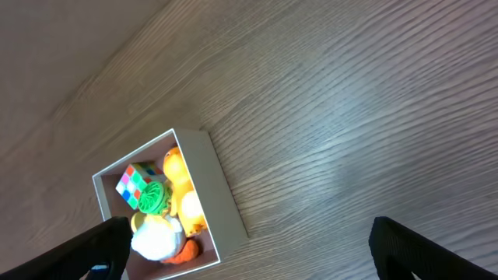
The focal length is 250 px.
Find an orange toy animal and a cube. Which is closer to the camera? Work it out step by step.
Orange toy animal: at (185, 203), depth ~ 36.9 cm
Cube: at (142, 172), depth ~ 43.7 cm
Comparison: 36.9 < 43.7
Closer: orange toy animal
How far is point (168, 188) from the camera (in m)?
0.41
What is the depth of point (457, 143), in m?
0.30
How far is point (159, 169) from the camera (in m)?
0.47
